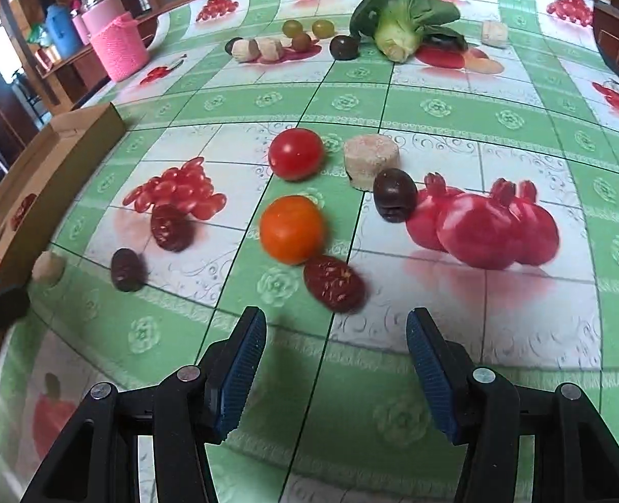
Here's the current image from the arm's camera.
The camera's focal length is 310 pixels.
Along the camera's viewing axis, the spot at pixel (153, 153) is 23 cm out.
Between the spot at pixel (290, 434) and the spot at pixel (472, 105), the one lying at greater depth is the spot at pixel (472, 105).
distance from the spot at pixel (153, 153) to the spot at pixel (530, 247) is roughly 28 cm
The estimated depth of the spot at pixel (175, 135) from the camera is 24 cm.
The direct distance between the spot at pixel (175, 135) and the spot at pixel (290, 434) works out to 24 cm.
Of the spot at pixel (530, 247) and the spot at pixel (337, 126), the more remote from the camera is the spot at pixel (337, 126).
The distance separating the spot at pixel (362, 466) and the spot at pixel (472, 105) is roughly 24 cm.
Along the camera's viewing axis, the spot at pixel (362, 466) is 10 cm out.
